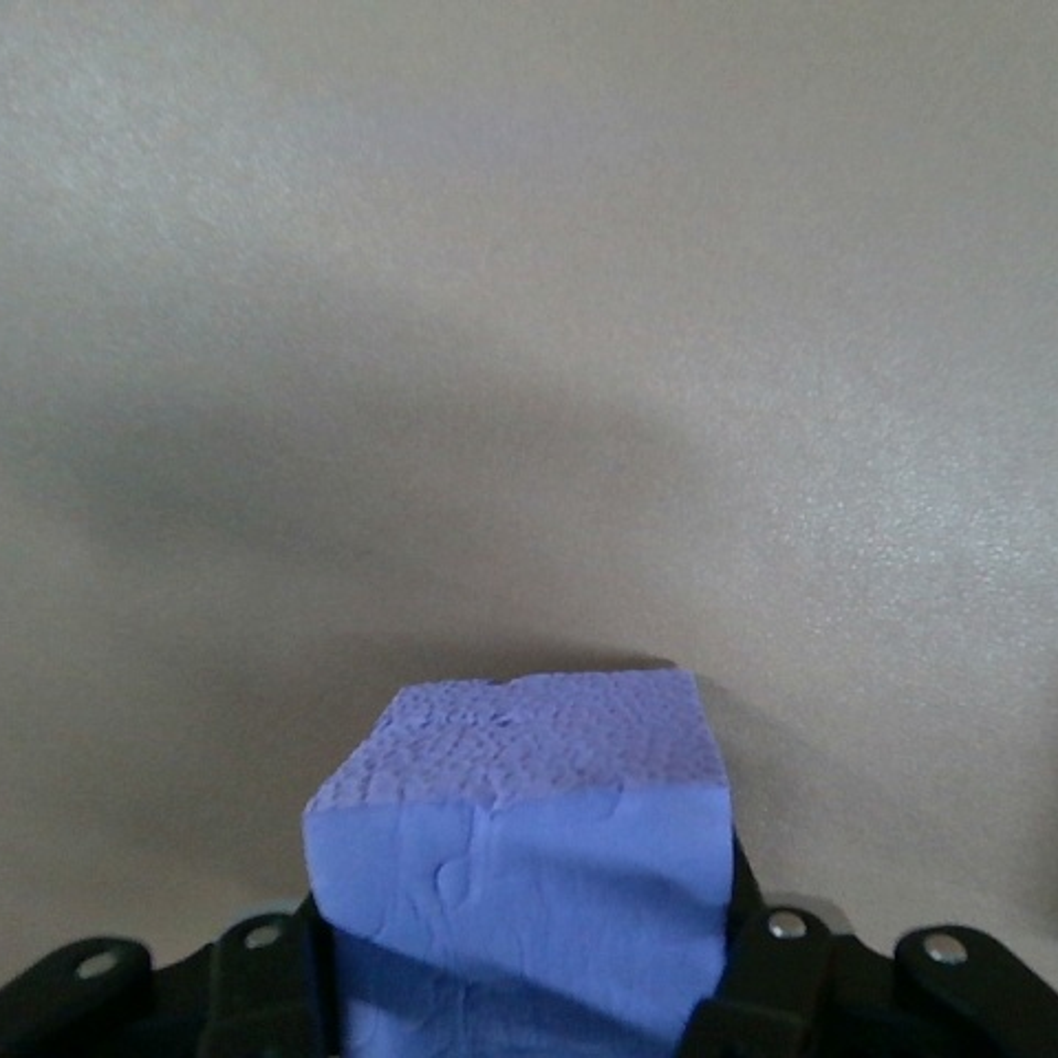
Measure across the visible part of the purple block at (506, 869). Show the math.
Actual size ≈ 5.7 cm
Endpoints: (311, 877), (729, 860)
Size in the image = √((729 - 311)² + (877 - 860)²) = 418 px
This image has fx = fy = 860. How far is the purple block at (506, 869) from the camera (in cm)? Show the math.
Depth = focal length · actual size / size in the image = 860 · 5.7 / 418 = 11.7 cm
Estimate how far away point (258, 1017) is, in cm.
9.0
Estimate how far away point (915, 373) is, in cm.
17.0
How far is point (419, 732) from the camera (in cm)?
14.1
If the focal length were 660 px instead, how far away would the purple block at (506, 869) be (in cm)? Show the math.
Depth = focal length · actual size / size in the image = 660 · 5.7 / 418 = 9.0 cm
